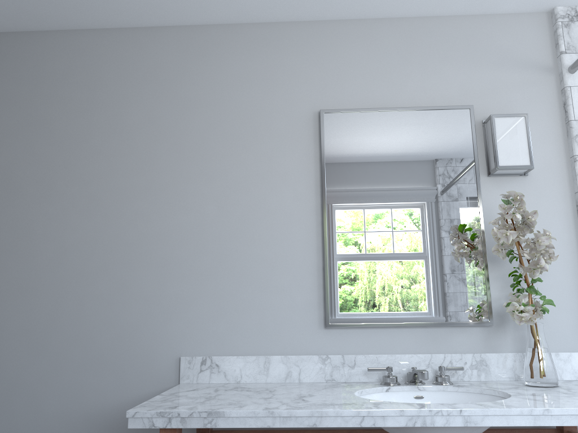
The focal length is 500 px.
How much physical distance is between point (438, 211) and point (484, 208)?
211 mm

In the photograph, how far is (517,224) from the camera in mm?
1876

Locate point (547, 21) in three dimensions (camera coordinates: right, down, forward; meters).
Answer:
(1.22, -0.92, 2.36)

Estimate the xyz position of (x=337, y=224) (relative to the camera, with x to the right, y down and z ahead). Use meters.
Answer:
(0.21, 0.03, 2.19)

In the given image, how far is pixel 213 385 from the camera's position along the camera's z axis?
2031 mm

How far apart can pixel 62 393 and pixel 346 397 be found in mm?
1240

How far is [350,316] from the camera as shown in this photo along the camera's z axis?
2107mm

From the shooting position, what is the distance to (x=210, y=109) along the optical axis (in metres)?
2.35

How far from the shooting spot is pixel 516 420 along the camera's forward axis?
144cm

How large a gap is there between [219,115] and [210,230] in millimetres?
547

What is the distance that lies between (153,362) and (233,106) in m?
1.20

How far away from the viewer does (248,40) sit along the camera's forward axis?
2411 millimetres

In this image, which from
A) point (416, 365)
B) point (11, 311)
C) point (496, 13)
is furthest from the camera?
point (496, 13)

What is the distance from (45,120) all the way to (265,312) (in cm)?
138

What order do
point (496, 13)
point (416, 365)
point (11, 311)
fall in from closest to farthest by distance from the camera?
point (416, 365), point (11, 311), point (496, 13)

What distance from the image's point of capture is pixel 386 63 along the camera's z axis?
2.36 meters

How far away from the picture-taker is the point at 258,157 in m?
2.29

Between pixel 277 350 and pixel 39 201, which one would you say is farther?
pixel 39 201

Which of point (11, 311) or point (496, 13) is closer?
point (11, 311)

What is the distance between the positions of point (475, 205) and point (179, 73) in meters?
1.50

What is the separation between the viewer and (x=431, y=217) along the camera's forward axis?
7.14ft

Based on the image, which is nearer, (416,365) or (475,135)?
(416,365)

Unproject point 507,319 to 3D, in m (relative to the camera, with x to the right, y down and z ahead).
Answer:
(0.92, 0.43, 2.10)
